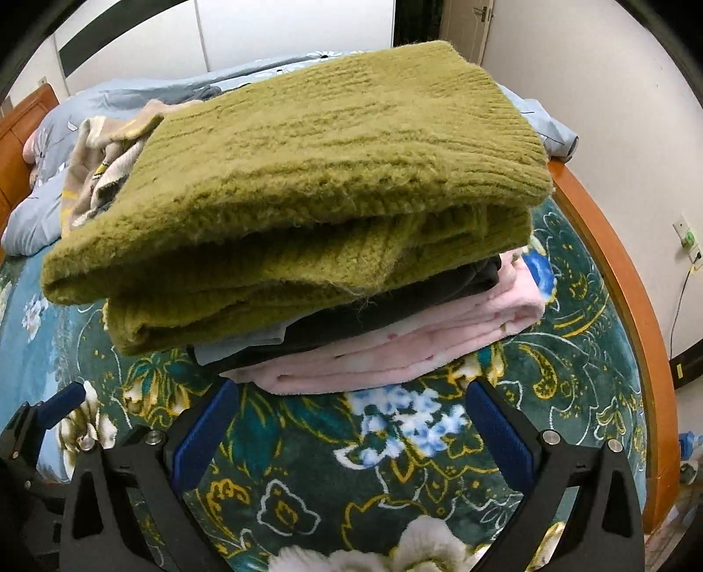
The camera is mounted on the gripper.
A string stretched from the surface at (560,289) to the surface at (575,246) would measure 10.2cm.
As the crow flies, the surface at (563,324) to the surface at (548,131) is 41.3cm.
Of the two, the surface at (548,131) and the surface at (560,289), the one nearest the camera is the surface at (560,289).
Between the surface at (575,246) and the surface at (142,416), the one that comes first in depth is the surface at (142,416).
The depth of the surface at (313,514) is 16.2cm.
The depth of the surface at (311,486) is 17.4cm.
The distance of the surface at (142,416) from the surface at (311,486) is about 19.6cm.
